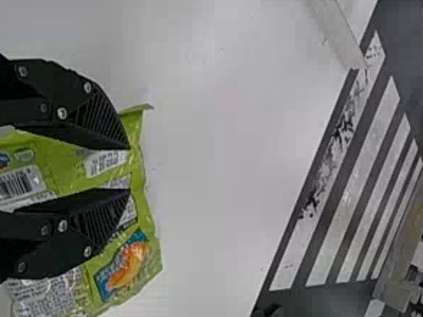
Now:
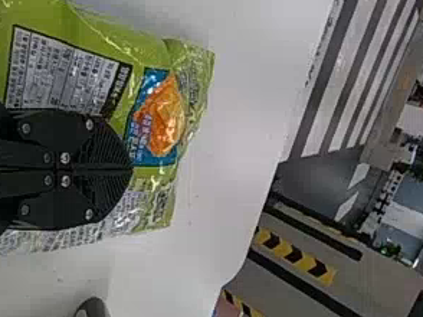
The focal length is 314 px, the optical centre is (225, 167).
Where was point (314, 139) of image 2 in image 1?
[320, 269]
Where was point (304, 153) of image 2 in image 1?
[309, 282]
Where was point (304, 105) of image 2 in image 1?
[309, 237]
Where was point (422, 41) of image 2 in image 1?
out of view
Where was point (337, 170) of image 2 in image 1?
[347, 304]
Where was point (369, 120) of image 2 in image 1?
[379, 255]
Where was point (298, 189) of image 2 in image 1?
out of view
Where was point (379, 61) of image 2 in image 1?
[386, 199]
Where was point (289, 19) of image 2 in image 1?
[262, 206]
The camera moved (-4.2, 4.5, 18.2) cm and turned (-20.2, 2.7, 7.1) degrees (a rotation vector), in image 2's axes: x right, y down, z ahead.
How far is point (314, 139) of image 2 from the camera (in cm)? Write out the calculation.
Match in image 1: (320, 269)
Lens distortion: small
Corrected for the turn = (320, 269) rotated by (20.2, -2.7, -7.1) degrees = (305, 144)
Disparity in x = 305 - 314 = -9 px, too small to triangulate
Depth by eye ≈ 322.3 cm
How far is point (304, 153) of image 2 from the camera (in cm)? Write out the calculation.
Match in image 1: (309, 282)
Lens distortion: small
Corrected for the turn = (309, 282) rotated by (20.2, -2.7, -7.1) degrees = (295, 157)
Disparity in x = 295 - 304 = -9 px, too small to triangulate
Depth by eye ≈ 315.2 cm
